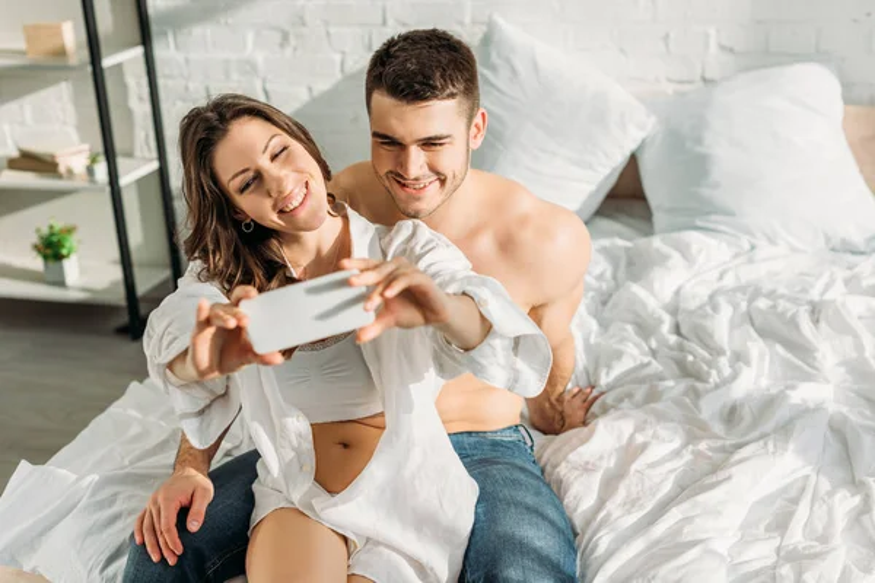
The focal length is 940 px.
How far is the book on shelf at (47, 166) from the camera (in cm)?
287.7
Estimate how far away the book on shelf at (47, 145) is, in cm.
300.7
